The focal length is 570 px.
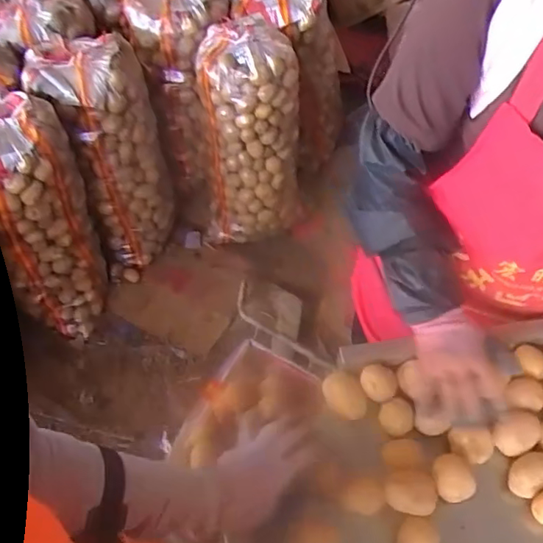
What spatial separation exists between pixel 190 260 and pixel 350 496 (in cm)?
112.0

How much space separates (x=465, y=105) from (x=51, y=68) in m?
0.957

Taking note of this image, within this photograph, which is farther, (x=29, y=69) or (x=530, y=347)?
(x=29, y=69)

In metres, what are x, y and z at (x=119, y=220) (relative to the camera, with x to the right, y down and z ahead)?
(-0.404, -0.136, 1.515)

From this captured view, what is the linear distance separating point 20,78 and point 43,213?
30.2 cm

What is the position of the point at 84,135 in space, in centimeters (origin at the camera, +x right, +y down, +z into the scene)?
(-42.2, -30.6, 128.5)

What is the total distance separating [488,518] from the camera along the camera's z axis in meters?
0.675

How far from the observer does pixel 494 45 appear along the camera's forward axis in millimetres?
580

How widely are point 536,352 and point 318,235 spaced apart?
3.421 feet

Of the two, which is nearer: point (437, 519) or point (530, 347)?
point (437, 519)

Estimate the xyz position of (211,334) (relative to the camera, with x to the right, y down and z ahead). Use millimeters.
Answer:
(-170, 179, 1620)

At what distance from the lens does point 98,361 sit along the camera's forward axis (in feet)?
5.120

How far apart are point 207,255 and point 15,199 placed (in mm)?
658

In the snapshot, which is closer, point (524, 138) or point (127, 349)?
point (524, 138)

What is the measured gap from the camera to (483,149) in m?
0.630

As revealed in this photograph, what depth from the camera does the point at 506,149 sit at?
0.615m

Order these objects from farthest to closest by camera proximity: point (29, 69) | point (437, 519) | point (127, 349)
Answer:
point (127, 349)
point (29, 69)
point (437, 519)

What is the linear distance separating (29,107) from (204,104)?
0.415 metres

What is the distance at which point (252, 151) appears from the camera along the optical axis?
1.471 metres

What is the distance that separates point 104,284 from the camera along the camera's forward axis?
1.610 m

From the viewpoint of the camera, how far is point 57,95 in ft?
4.102

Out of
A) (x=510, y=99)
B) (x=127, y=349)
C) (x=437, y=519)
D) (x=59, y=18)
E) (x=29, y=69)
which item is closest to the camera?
(x=510, y=99)

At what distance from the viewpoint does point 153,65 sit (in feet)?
4.801
